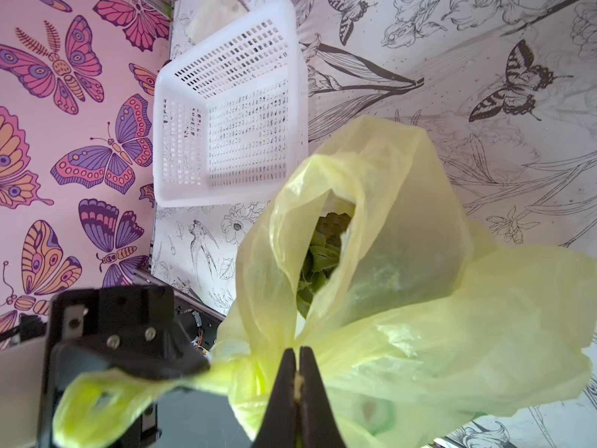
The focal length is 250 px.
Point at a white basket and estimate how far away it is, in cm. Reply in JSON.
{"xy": [232, 89], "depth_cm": 53.5}
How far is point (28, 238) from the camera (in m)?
0.575
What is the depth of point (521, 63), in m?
0.287
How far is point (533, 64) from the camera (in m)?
0.282
